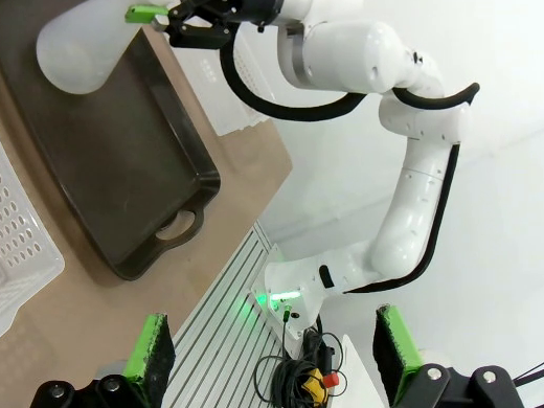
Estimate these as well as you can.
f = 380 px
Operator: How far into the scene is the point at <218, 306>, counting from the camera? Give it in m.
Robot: 0.771m.
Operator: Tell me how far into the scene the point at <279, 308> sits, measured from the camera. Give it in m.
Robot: 0.942m.
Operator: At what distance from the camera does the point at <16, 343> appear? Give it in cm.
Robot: 24.7cm.
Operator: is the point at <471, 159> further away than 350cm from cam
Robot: No.
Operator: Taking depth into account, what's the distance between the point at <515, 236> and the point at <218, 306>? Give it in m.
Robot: 1.554m.
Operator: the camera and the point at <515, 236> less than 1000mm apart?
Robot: No.
